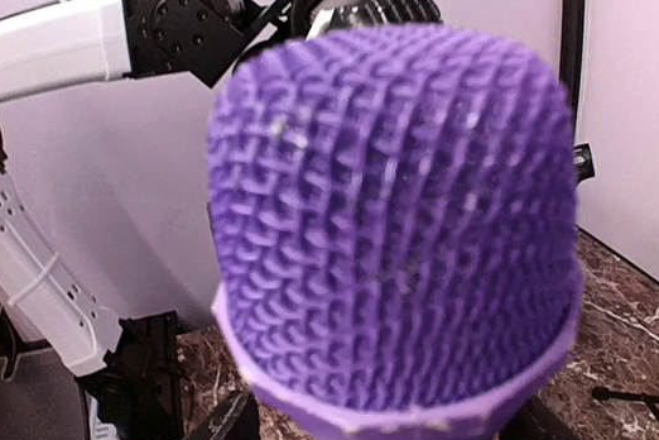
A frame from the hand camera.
Q: alignment move for the microphone near (x=391, y=167)?
A: 1 mm right and 72 mm up to line up with the microphone near (x=391, y=167).
Q: Compute the depth of the microphone near (x=391, y=167) in camera coordinates.
A: It's roughly 40 mm from the lens.
